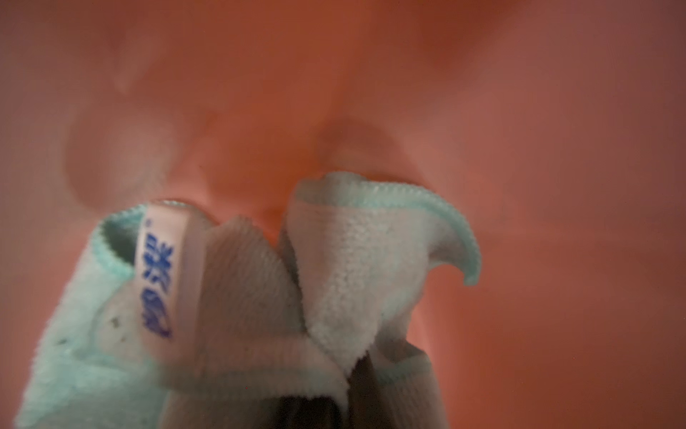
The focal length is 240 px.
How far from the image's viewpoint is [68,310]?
0.07 meters

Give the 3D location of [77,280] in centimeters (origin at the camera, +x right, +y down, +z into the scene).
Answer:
(-8.1, 2.0, 7.4)

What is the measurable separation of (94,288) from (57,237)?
0.067 ft

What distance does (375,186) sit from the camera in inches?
3.14

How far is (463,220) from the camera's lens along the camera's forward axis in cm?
7.5

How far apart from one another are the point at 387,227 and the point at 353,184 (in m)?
0.02

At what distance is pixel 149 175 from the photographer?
77 mm

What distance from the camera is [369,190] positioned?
0.08 m

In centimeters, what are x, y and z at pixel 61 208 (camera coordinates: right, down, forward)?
(-8.4, 0.0, 7.3)

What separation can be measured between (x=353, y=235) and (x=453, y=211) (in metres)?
0.03

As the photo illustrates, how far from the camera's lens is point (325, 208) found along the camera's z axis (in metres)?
0.08

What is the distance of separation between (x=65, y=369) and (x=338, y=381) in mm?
78

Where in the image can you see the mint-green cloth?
[334, 278]

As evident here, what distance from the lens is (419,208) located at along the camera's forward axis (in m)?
0.08

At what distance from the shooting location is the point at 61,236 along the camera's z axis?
75 millimetres
